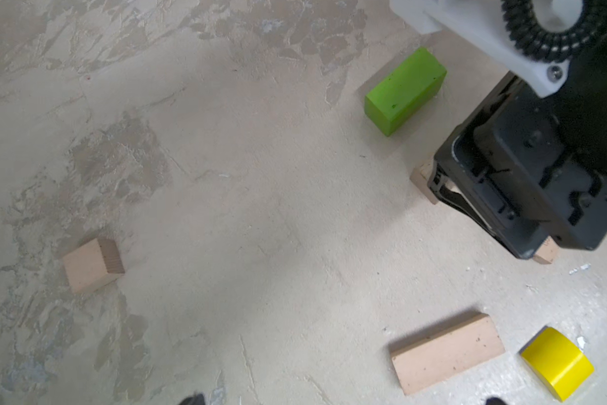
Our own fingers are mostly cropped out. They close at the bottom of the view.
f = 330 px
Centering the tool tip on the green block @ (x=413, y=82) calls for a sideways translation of 5.7cm right.
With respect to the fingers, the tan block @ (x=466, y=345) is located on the right.
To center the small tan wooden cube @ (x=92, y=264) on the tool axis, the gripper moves 18.7cm left and 7.1cm down.
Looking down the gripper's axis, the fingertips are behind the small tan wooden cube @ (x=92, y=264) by 14.5cm.
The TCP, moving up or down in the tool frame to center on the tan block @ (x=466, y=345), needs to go 10.3cm down.
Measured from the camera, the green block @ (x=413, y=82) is 25.8cm away.
